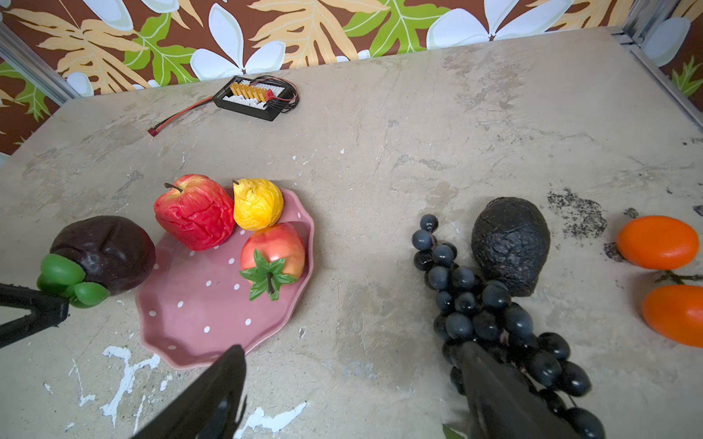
So, the rough dark avocado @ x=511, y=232 or the dark purple fruit @ x=572, y=381, which would you say is farther from the gripper's fingertips?
Answer: rough dark avocado
For a robot that picked up the rough dark avocado, which way would it carry it to reach the red apple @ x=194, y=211, left or right in the frame?
Answer: left
What is the depth of the dark purple fruit @ x=572, y=381 relative to the red apple, as seen from the camera: farther or closer?
Answer: closer
Regarding the picture, is the red apple down or up from the dark purple fruit @ x=572, y=381?
Answer: up
